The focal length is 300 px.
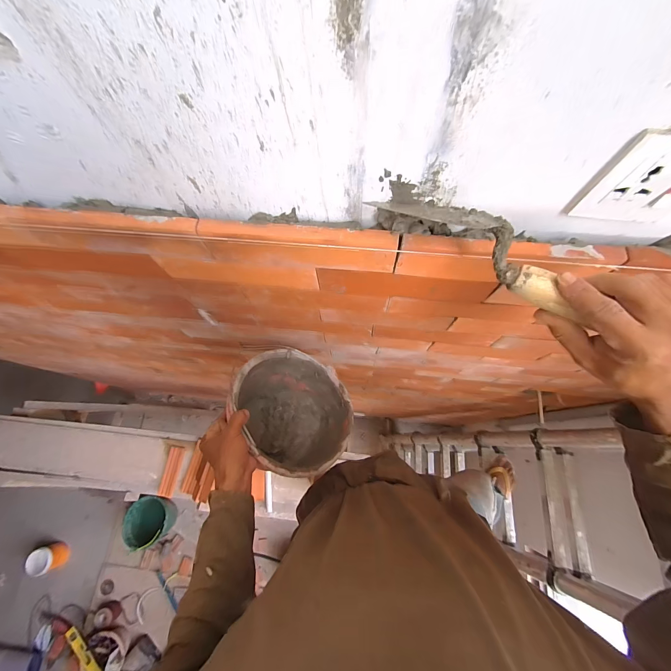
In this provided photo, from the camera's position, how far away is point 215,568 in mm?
383

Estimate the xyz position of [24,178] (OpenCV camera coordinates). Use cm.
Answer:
(-35.9, -18.2, 35.0)

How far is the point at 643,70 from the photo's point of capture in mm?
194

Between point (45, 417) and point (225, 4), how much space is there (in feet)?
7.24

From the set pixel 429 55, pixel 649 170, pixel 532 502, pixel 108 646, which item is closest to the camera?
pixel 429 55

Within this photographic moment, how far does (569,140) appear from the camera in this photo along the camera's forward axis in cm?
24.2

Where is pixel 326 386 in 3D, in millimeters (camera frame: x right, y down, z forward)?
(-21, 113, 670)

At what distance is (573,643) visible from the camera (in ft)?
0.67

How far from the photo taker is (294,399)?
2.300 ft

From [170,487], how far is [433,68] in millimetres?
1648

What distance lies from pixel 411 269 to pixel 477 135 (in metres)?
0.15

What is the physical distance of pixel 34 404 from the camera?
1.61 m

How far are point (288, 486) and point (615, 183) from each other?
144.5 centimetres

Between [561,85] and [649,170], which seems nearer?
[561,85]

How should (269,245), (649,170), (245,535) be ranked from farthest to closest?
(245,535) → (269,245) → (649,170)

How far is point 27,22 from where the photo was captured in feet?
0.68

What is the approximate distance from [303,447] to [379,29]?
2.072 ft

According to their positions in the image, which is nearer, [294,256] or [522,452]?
[294,256]

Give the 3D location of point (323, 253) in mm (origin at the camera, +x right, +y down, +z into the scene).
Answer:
(-14, -98, 362)

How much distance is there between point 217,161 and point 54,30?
0.413 feet

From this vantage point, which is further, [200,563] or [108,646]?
[108,646]

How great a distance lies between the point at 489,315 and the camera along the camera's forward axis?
19.17 inches

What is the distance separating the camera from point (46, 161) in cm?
32.4
